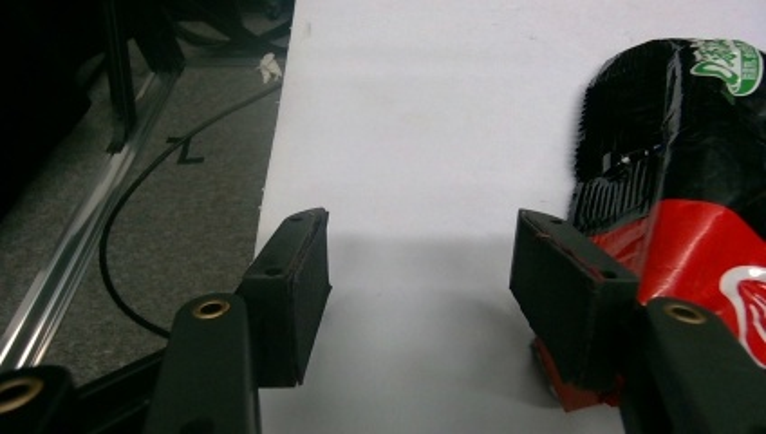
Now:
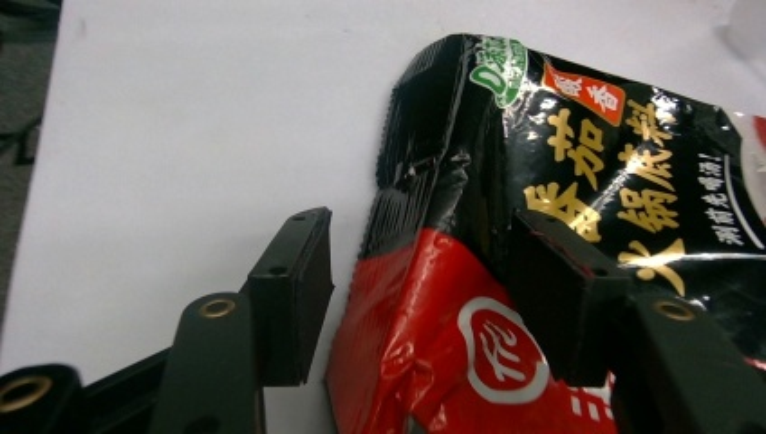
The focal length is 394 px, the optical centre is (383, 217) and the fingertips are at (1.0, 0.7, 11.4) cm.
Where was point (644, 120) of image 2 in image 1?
out of view
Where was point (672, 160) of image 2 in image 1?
out of view
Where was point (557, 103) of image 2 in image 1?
out of view
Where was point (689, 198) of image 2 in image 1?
out of view
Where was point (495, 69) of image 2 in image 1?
[723, 64]
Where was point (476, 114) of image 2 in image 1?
[707, 102]
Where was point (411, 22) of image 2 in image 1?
[597, 33]
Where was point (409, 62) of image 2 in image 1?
[600, 67]
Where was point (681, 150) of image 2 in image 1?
out of view
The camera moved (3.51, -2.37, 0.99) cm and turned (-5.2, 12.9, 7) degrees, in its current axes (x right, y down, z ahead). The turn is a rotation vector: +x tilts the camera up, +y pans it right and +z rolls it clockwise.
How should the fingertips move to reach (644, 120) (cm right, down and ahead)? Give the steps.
In image 1: out of view, so can't triangulate
Depth by eye ≈ 13.6 cm
Right of the camera = (x - centre x) × depth / focal length = (644 - 383) × 13.6 / 394 = 9.0 cm
Down from the camera = (y - centre y) × depth / focal length = (120 - 217) × 13.6 / 394 = -3.3 cm
From the fingertips = (right, down, depth) - fingertips = (9.0, -3.3, 13.6) - (1.0, 0.7, 11.4) = (8.0, -4.0, 2.2) cm
Between the fingers? no
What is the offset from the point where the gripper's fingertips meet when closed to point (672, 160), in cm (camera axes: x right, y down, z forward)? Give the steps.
In image 1: out of view, so can't triangulate
Depth by eye ≈ 13.1 cm
Right of the camera ≈ 9.8 cm
Down from the camera ≈ -1.9 cm
From the fingertips = (right, down, depth) - fingertips = (9.8, -1.9, 13.1) - (1.0, 0.7, 11.4) = (8.8, -2.6, 1.7) cm
Between the fingers? no
